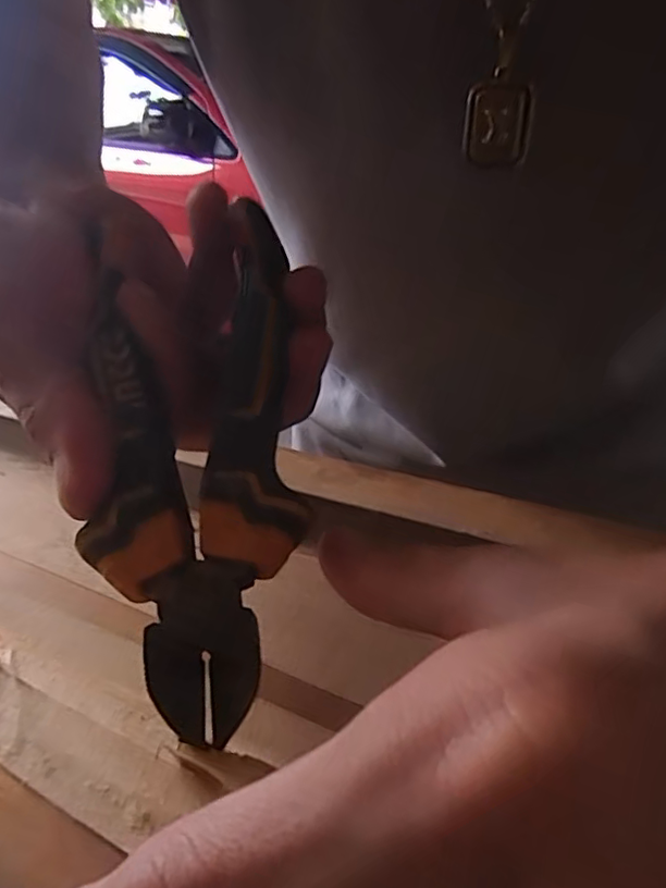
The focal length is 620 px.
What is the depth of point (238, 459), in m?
0.14
